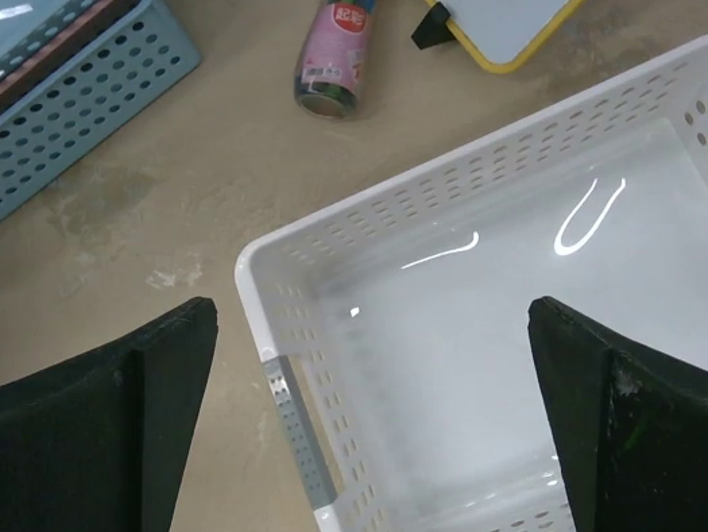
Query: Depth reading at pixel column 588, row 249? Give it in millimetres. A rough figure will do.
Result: 335
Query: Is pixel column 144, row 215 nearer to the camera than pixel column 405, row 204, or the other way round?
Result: pixel column 405, row 204
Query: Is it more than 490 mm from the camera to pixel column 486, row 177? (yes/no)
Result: no
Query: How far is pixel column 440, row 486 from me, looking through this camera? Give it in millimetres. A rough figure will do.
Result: 337
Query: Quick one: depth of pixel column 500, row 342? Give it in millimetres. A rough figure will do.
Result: 340
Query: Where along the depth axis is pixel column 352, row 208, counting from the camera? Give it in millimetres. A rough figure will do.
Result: 296
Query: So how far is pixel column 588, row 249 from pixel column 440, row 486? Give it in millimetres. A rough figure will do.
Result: 179
